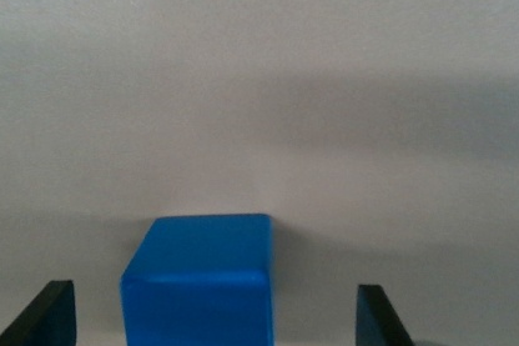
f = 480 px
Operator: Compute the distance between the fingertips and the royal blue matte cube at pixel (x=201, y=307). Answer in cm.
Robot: Approx. 0.8 cm
